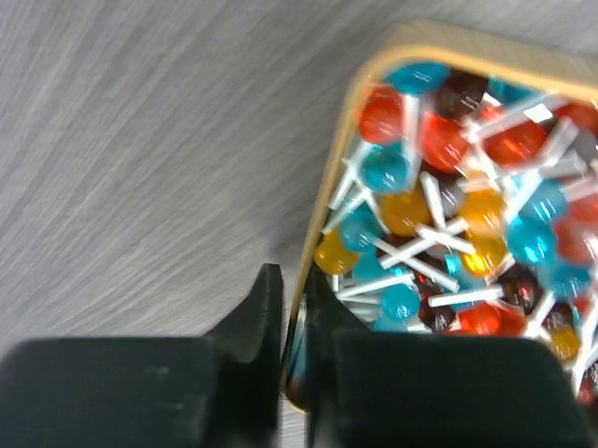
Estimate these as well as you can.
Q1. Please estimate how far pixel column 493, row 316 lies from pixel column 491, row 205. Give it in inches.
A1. 1.7

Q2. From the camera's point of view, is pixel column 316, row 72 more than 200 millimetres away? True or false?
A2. False.

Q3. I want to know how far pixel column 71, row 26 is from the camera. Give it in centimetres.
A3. 12.2

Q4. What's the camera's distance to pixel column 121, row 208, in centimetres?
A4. 16.1

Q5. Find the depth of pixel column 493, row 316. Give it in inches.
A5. 5.1

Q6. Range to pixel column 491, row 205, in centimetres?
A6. 11.1

